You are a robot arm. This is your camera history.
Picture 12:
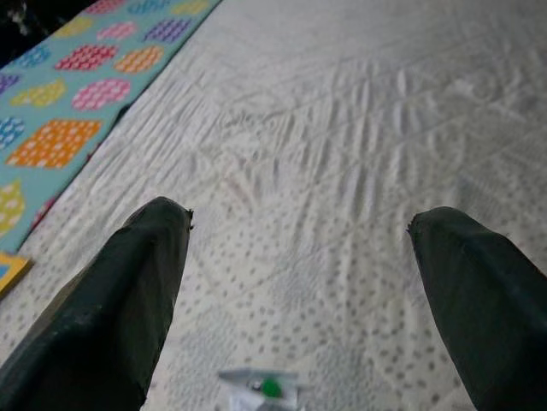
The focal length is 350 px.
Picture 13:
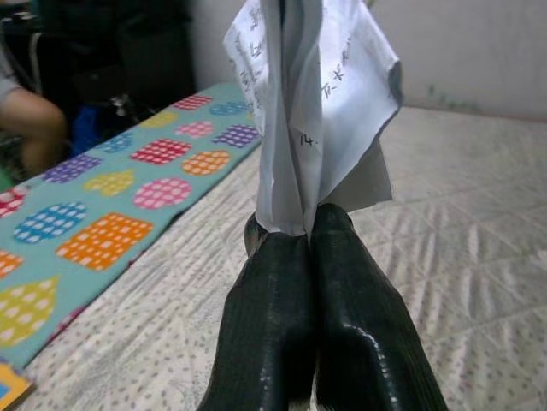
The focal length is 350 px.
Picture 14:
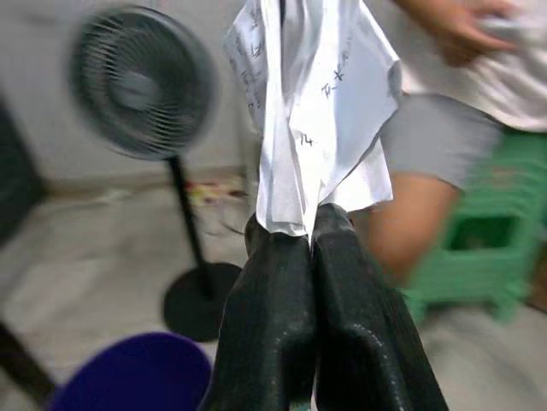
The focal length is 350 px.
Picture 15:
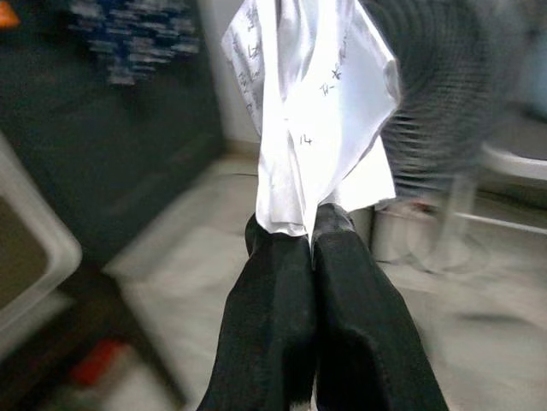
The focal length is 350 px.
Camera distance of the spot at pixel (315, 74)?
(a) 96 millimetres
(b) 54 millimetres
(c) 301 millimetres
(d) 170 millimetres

a

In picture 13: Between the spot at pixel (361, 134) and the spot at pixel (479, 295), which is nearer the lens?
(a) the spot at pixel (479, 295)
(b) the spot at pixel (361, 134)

b

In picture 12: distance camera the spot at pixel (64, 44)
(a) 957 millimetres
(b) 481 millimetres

a

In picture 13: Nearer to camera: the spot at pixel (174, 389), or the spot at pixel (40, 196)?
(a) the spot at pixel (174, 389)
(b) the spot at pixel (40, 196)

a

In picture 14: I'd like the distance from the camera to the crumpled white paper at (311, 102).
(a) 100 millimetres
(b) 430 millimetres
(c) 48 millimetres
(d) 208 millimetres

a

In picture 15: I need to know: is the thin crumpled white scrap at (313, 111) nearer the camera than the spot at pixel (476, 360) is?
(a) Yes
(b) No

a

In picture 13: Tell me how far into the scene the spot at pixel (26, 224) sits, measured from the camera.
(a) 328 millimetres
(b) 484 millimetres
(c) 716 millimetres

c

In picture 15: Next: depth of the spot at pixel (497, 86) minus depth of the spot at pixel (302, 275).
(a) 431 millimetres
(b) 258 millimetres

b

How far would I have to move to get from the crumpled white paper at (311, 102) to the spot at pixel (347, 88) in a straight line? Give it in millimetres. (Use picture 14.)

14 millimetres

